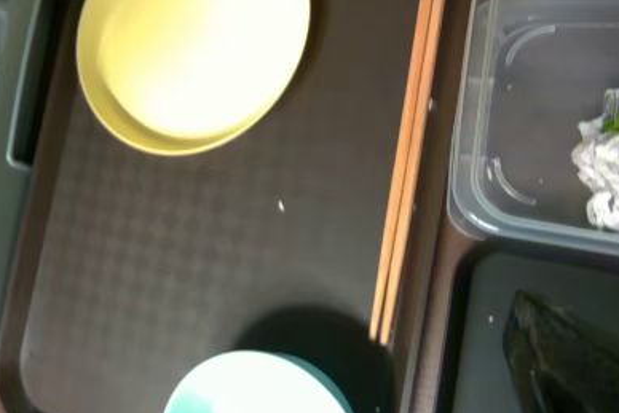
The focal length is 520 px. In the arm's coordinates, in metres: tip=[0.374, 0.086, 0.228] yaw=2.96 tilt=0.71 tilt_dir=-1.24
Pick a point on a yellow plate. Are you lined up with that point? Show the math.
Yellow plate: at (192, 32)
Spot straight below the gripper: (395, 267)
Offset right in the picture ≈ -0.138 m
Offset up in the picture ≈ 0.166 m
Picture right, in the arm's axes = (cos(yaw), sin(yaw)) = (cos(2.96), sin(2.96)) = (-0.984, 0.181)
Picture up, in the arm's axes = (-sin(yaw), cos(yaw)) = (-0.181, -0.984)
Move = offset right × picture right + offset up × picture up = -0.138 × (-0.984, 0.181) + 0.166 × (-0.181, -0.984) = (0.106, -0.188) m
New position = tip + move = (0.374, 0.086) + (0.106, -0.188) = (0.480, -0.102) m
Length of the move = √(0.106² + (-0.188)²) = 0.216 m
Lined up (within 0.02 m)? 0.216 ≥ 0.02, so no
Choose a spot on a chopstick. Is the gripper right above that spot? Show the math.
Chopstick: at (429, 40)
Spot straight below the gripper: (395, 267)
Offset right in the picture ≈ 0.027 m
Offset up in the picture ≈ 0.135 m
Picture right, in the arm's axes = (cos(yaw), sin(yaw)) = (cos(2.96), sin(2.96)) = (-0.984, 0.181)
Picture up, in the arm's axes = (-sin(yaw), cos(yaw)) = (-0.181, -0.984)
Move = offset right × picture right + offset up × picture up = 0.027 × (-0.984, 0.181) + 0.135 × (-0.181, -0.984) = (-0.051, -0.128) m
New position = tip + move = (0.374, 0.086) + (-0.051, -0.128) = (0.323, -0.042) m
Length of the move = √((-0.051)² + (-0.128)²) = 0.138 m
Lined up (within 0.02 m)? 0.138 ≥ 0.02, so no
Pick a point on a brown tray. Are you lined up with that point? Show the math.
Brown tray: at (174, 271)
Spot straight below the gripper: (395, 267)
Offset right in the picture ≈ -0.149 m
Offset up in the picture ≈ -0.007 m
Picture right, in the arm's axes = (cos(yaw), sin(yaw)) = (cos(2.96), sin(2.96)) = (-0.984, 0.181)
Picture up, in the arm's axes = (-sin(yaw), cos(yaw)) = (-0.181, -0.984)
Move = offset right × picture right + offset up × picture up = -0.149 × (-0.984, 0.181) + (-0.007) × (-0.181, -0.984) = (0.148, -0.020) m
New position = tip + move = (0.374, 0.086) + (0.148, -0.020) = (0.522, 0.066) m
Length of the move = √(0.148² + (-0.020)²) = 0.149 m
Lined up (within 0.02 m)? 0.149 ≥ 0.02, so no
